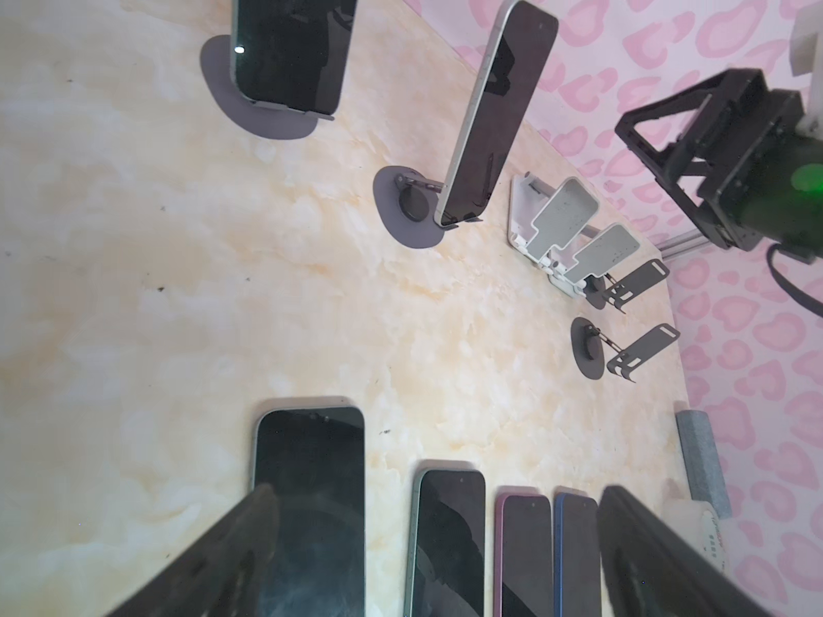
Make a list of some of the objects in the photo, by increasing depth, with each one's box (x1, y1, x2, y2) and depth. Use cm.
1. black smartphone: [230, 0, 356, 117]; 22.0 cm
2. black smartphone: [254, 406, 365, 617]; 22.2 cm
3. black smartphone: [434, 0, 559, 227]; 22.3 cm
4. black smartphone: [404, 469, 486, 617]; 25.9 cm
5. gray phone stand: [200, 34, 333, 140]; 26.6 cm
6. black smartphone: [494, 495, 554, 617]; 30.2 cm
7. gray phone stand: [373, 166, 456, 249]; 33.6 cm
8. black smartphone: [554, 493, 601, 617]; 34.0 cm
9. gray phone stand: [570, 317, 680, 382]; 48.7 cm
10. gray phone stand: [583, 259, 669, 313]; 55.7 cm

